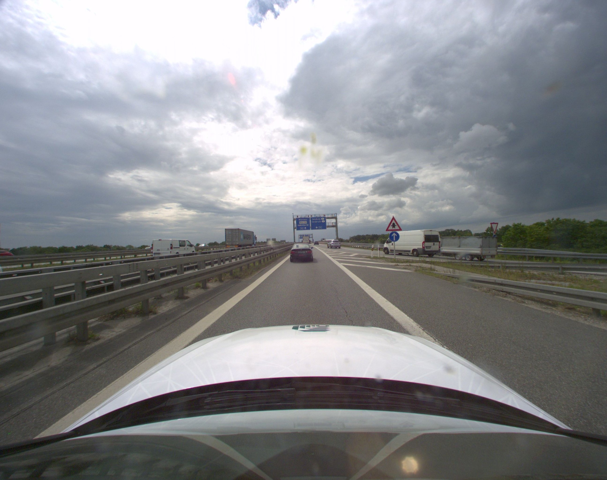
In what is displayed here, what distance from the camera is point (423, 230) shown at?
1987 cm

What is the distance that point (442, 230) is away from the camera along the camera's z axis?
19.9m

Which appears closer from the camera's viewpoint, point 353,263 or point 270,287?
point 270,287

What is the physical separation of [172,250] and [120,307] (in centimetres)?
1847

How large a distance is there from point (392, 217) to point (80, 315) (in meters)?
16.4

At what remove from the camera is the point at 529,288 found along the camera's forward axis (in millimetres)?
5470

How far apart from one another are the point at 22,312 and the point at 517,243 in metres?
81.7

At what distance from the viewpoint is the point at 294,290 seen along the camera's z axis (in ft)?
23.3

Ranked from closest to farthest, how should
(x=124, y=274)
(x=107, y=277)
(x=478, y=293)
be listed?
(x=107, y=277) → (x=124, y=274) → (x=478, y=293)

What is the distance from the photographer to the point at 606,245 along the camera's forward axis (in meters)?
43.7

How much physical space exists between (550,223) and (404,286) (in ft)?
248

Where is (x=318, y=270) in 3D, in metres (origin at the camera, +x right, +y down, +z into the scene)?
(0.57, 1.61, 11.81)

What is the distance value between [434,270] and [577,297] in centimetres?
598

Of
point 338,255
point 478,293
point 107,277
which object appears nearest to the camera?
point 107,277

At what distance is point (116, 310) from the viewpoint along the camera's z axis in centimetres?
366

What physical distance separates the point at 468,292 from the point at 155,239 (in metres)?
21.1

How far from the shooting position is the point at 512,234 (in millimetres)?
60284

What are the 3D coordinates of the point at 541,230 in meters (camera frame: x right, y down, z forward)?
(61.13, -2.09, 59.37)

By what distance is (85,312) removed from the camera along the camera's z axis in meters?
3.25

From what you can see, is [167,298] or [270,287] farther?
[270,287]

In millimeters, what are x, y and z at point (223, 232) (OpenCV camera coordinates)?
(-14375, -992, 38778)

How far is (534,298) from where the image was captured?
5.54 metres

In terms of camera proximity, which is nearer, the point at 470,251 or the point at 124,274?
the point at 124,274
